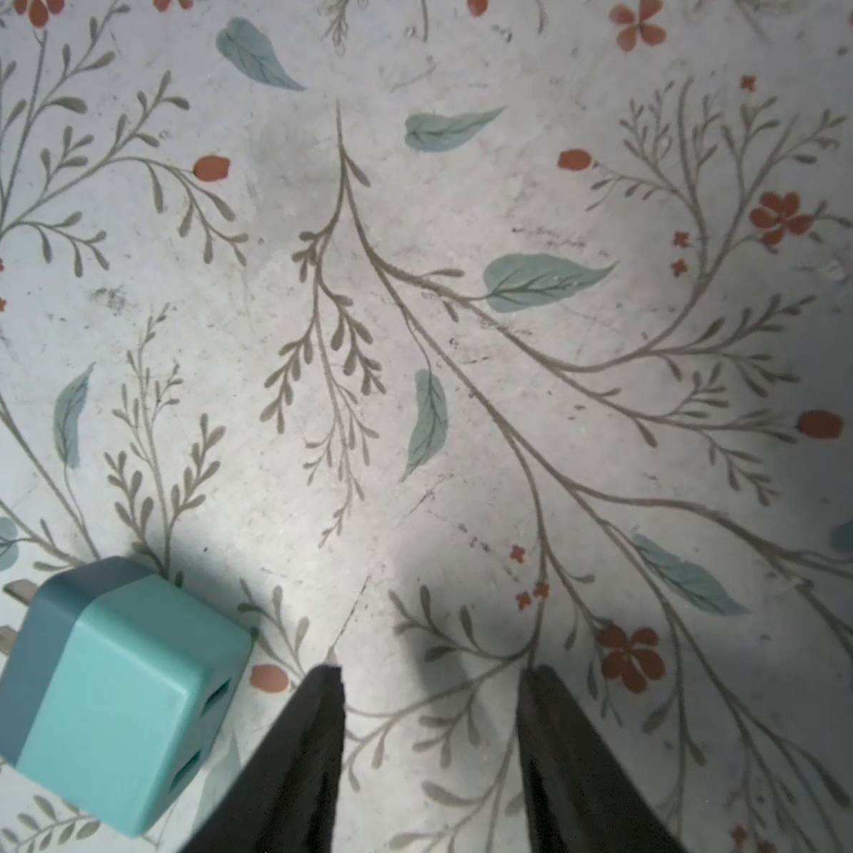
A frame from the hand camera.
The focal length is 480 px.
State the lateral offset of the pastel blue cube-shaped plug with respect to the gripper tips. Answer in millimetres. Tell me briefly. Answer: Roughly 73 mm left.
